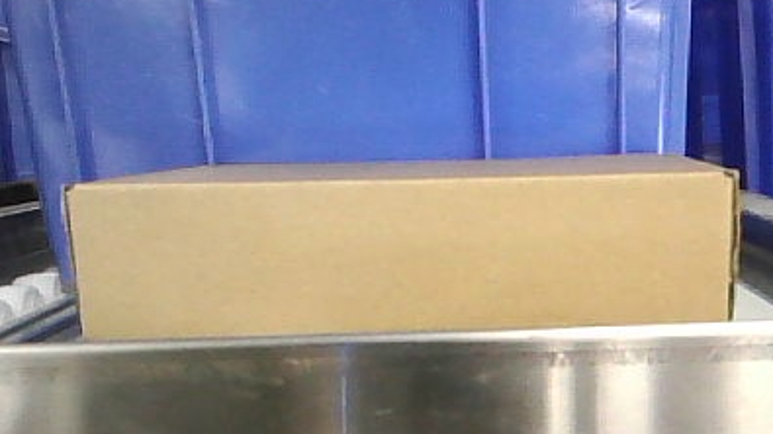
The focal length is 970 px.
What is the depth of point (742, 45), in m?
0.617
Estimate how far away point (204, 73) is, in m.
0.479
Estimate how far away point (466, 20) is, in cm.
46.6
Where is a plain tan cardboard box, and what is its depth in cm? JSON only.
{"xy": [406, 247], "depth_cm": 33.2}
